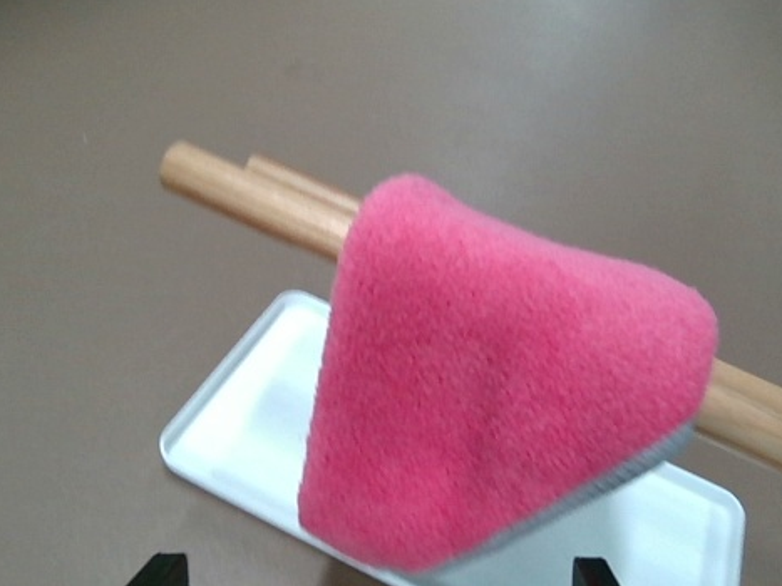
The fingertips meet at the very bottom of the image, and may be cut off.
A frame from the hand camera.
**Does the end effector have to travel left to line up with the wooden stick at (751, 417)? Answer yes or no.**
no

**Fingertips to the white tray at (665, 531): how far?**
The fingertips are 0.170 metres from the white tray.

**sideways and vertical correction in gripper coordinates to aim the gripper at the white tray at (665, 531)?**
It's 0.116 metres right and 0.039 metres down in the gripper's frame.

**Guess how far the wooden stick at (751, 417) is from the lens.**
0.162 metres, roughly.

